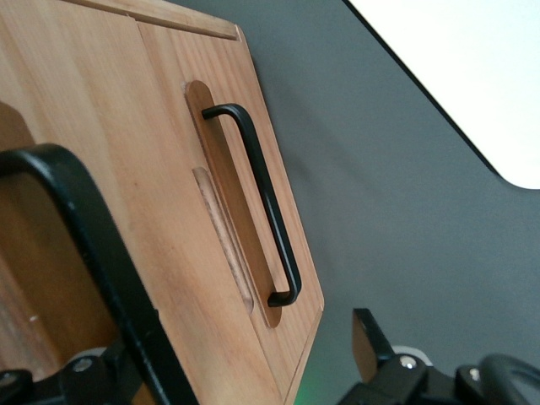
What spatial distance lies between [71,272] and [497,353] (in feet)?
1.430

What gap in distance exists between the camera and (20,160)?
0.098 m

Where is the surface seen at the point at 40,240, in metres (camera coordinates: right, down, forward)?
(-0.084, 0.014, 0.116)

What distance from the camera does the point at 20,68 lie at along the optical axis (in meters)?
0.124

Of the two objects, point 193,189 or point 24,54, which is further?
point 193,189

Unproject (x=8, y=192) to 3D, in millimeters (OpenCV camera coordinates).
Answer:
(-90, -3, 110)

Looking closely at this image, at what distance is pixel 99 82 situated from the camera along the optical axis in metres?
0.157

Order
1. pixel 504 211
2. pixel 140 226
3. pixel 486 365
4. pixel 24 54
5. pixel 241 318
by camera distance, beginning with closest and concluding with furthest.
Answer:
pixel 486 365
pixel 24 54
pixel 140 226
pixel 241 318
pixel 504 211

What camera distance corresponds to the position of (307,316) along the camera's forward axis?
1.182 feet

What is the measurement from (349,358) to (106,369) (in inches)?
16.29

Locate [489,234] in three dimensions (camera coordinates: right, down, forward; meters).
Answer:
(0.217, 0.032, 0.324)

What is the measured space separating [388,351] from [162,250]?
12.3 cm

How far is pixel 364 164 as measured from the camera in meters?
0.343

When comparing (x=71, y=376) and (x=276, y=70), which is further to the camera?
(x=276, y=70)

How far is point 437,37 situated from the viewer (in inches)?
10.99

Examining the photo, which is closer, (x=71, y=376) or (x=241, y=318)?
(x=71, y=376)

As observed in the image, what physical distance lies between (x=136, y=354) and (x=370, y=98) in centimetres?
29.6

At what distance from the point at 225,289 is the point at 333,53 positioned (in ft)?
0.798

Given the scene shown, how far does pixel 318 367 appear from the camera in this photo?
471 mm

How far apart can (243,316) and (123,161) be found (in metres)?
0.141

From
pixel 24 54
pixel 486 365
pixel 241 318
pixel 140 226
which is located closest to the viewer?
pixel 486 365

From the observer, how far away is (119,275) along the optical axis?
0.106m

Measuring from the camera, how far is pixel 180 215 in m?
0.195
